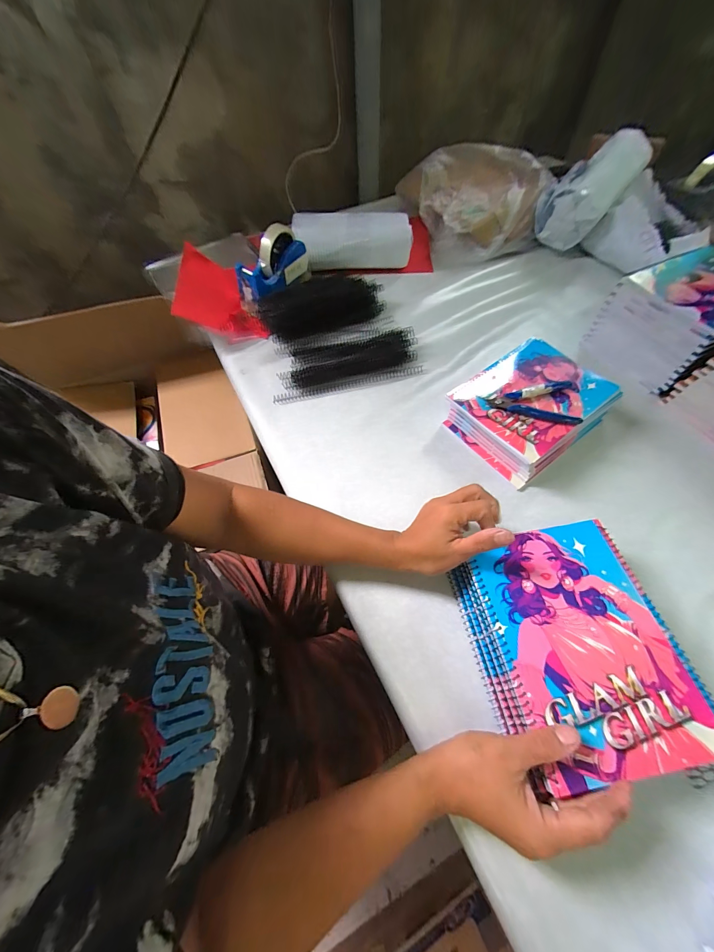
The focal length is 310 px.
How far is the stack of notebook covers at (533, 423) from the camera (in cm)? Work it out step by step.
Edges: (471, 449), (573, 361)
Physical size ~ 19.8 cm
Apparent size = sqrt((573 - 471)**2 + (449 - 361)**2) = 135 px
Distance from the camera = focal length * physical size / apparent size = 310 * 19.8 / 135 = 45.5 cm
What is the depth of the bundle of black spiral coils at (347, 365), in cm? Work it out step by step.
Edges: (280, 378), (416, 346)
Physical size ~ 24.1 cm
Apparent size = sqrt((416 - 280)**2 + (378 - 346)**2) = 140 px
Distance from the camera = focal length * physical size / apparent size = 310 * 24.1 / 140 = 53.4 cm
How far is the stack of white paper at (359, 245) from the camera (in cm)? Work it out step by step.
Edges: (296, 239), (413, 236)
Physical size ~ 24.9 cm
Apparent size = sqrt((413 - 296)**2 + (239 - 236)**2) = 117 px
Distance from the camera = focal length * physical size / apparent size = 310 * 24.9 / 117 = 66.0 cm
